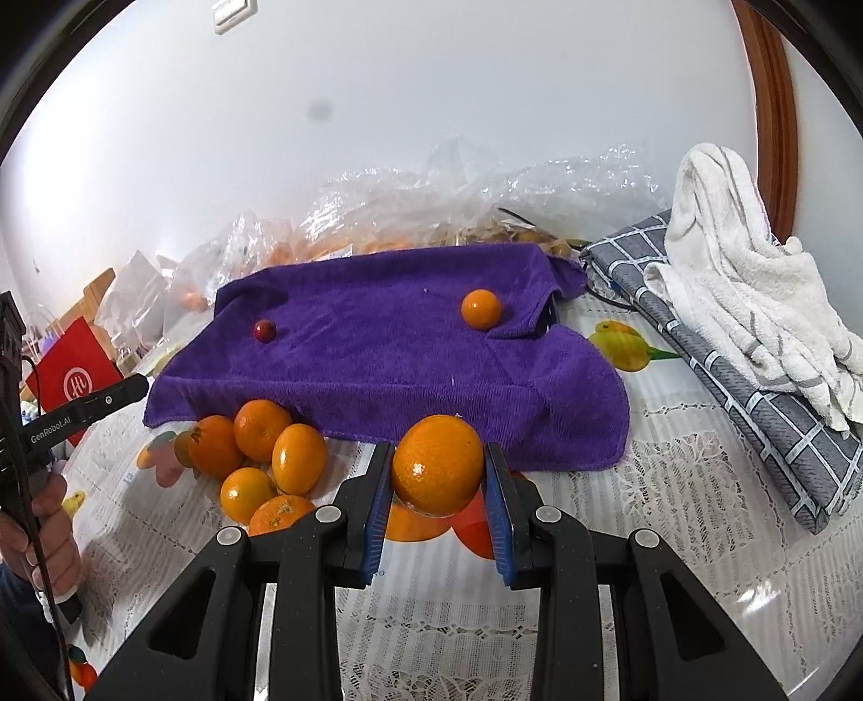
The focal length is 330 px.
the small red fruit @ x=265, y=329–the grey checked cloth @ x=618, y=259 distance: 34.0 cm
farther object (the purple terry towel @ x=372, y=349 | the orange @ x=438, y=461): the purple terry towel
estimated width of the orange @ x=438, y=461: 2.9 cm
